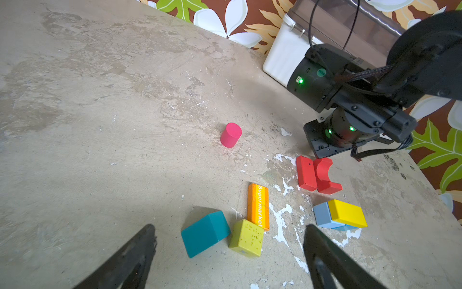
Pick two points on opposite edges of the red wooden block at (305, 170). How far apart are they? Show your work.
True size ≈ 6.1 cm
Opposite edges: (304, 157), (308, 190)
Size in the image = √((308 - 304)² + (190 - 157)²) = 33 px
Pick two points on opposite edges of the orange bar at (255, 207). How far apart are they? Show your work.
True size ≈ 3.1 cm
Opposite edges: (247, 207), (268, 207)
Size in the image = 268 - 247 = 21 px
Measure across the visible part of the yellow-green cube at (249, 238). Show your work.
True size ≈ 3.8 cm
Opposite edges: (231, 235), (262, 241)
Size in the image = √((262 - 231)² + (241 - 235)²) = 32 px
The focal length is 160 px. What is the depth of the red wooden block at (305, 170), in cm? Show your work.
Distance from the camera = focal length × true size / size in the image = 160 × 6.1 / 33 = 29.6 cm
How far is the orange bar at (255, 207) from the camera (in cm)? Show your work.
Distance from the camera = focal length × true size / size in the image = 160 × 3.1 / 21 = 23.6 cm
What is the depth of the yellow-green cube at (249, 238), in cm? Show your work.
Distance from the camera = focal length × true size / size in the image = 160 × 3.8 / 32 = 19.0 cm
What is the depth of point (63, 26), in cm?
29.3
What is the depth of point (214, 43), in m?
0.47
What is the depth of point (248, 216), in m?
0.23
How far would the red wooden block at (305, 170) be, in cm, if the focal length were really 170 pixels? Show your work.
Distance from the camera = focal length × true size / size in the image = 170 × 6.1 / 33 = 31.4 cm
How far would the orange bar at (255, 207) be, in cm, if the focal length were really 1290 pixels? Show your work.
Distance from the camera = focal length × true size / size in the image = 1290 × 3.1 / 21 = 190.4 cm
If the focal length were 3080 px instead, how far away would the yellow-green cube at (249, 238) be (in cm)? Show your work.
Distance from the camera = focal length × true size / size in the image = 3080 × 3.8 / 32 = 365.8 cm
